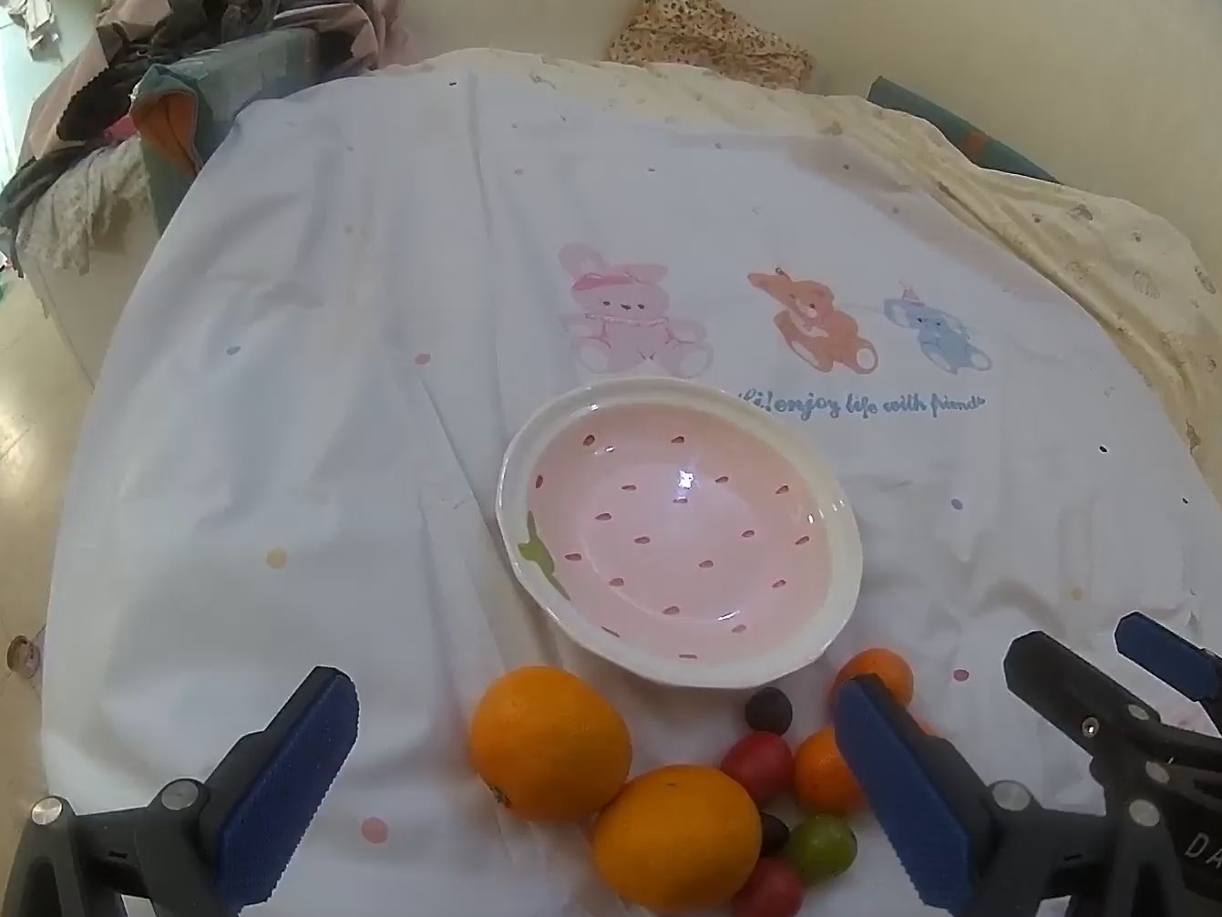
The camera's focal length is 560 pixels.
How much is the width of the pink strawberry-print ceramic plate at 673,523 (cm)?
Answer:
19.7 centimetres.
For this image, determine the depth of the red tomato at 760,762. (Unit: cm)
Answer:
21.5 centimetres.
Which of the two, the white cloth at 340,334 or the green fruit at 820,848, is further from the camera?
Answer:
The white cloth.
